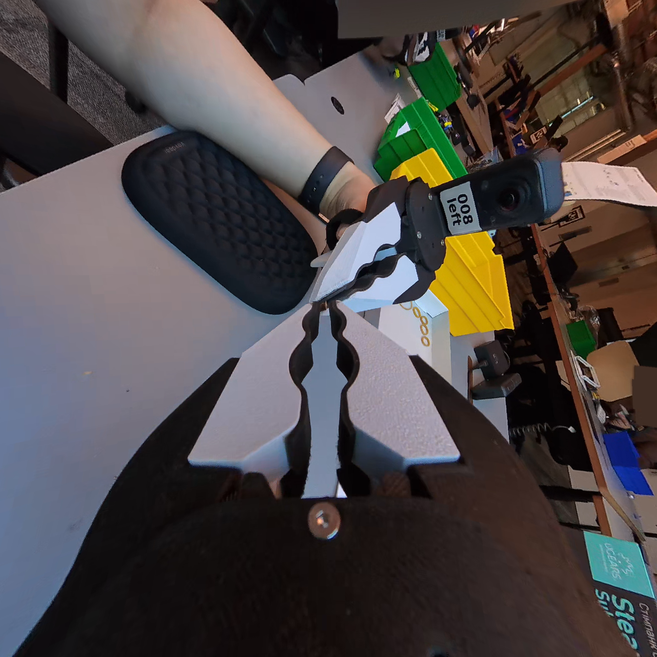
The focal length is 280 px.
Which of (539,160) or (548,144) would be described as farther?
(548,144)

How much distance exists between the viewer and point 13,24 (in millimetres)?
850

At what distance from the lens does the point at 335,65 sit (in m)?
0.590

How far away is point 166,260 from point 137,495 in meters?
0.210

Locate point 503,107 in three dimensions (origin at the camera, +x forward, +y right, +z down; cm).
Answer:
(460.4, 291.8, -368.9)

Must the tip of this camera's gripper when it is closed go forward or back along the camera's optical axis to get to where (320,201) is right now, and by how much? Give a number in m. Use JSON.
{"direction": "forward", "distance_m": 0.141}

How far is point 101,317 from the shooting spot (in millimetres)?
184

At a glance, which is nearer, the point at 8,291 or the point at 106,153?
the point at 8,291

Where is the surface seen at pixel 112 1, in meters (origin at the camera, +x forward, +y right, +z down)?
(0.202, -0.158, -0.239)

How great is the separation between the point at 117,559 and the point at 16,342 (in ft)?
0.583

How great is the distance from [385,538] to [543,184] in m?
0.217

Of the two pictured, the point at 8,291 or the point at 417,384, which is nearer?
the point at 417,384

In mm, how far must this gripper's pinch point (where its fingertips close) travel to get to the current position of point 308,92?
501

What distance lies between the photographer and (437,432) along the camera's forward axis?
70mm

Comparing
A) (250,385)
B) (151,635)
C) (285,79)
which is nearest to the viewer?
(151,635)

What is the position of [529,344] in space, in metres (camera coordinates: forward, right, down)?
(2.213, 1.614, 0.130)

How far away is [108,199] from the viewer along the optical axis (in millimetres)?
209

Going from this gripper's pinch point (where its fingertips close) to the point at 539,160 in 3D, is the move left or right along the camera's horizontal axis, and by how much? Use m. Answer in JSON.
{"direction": "right", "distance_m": 0.131}

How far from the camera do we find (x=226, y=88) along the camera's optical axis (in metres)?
0.243

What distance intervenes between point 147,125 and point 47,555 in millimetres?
1382

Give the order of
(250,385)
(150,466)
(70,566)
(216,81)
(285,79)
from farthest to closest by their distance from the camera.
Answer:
(285,79) > (216,81) > (70,566) > (250,385) > (150,466)

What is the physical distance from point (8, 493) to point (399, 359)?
20.2 centimetres

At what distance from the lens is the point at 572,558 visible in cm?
4.9

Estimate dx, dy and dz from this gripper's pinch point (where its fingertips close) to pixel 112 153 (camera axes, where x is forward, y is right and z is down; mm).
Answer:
(68, -171, -127)

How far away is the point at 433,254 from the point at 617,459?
2074 mm

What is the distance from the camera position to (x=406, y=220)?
209mm

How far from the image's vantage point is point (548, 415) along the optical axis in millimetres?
1637
